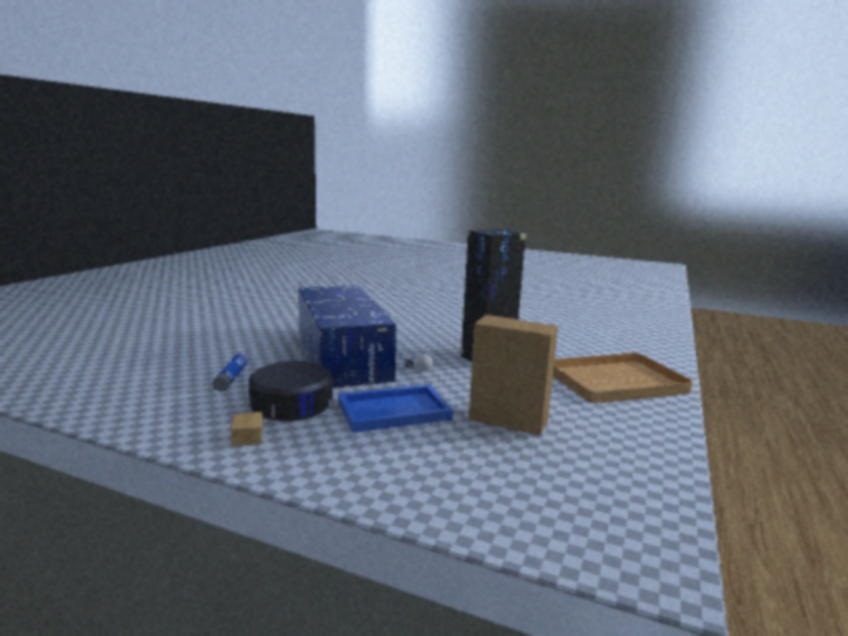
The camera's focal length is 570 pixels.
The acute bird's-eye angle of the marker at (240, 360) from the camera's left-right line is 89°.
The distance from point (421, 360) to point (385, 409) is 5 inches.
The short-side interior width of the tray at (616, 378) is 4 inches.
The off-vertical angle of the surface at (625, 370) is 88°.
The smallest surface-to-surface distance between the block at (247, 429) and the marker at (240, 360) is 4 inches.
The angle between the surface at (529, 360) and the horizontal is 90°.
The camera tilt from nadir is 74°.
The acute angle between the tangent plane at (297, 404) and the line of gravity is 0°.
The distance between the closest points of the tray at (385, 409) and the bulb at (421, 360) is 2 inches.
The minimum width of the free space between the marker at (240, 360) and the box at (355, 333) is 3 inches.
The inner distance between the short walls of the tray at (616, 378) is 5 inches.
